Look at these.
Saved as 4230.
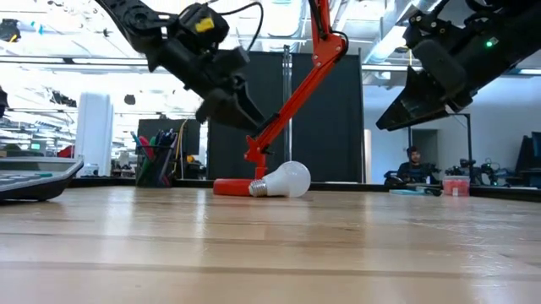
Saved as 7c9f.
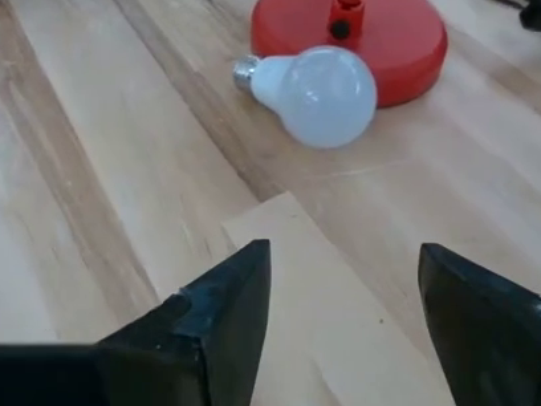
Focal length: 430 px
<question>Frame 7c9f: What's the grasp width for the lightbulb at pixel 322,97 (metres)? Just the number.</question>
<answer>0.067</answer>
